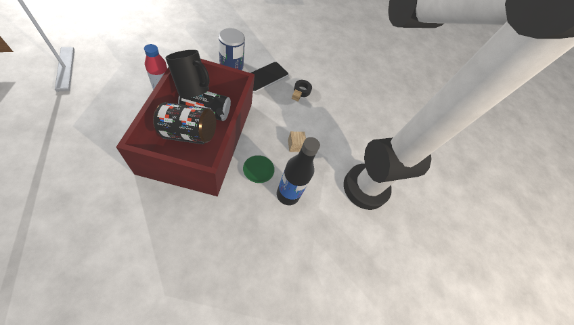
viewer distance to the block at pixel x=296, y=141 (inches) = 28.3
nearer to lens (the bottle at pixel x=298, y=172 / the bowl at pixel x=258, y=168) = bottle
distant one of pixel x=236, y=17, pixel x=13, y=177 = pixel x=236, y=17
pixel x=401, y=116 distance from viewpoint (inches) = 35.2
straight-line distance pixel x=13, y=177 to the bowl at pixel x=258, y=168 (inches) = 20.8
pixel x=156, y=126 z distance from camera (inches) = 22.4
the can at pixel x=185, y=122 range from camera (inches) = 21.7
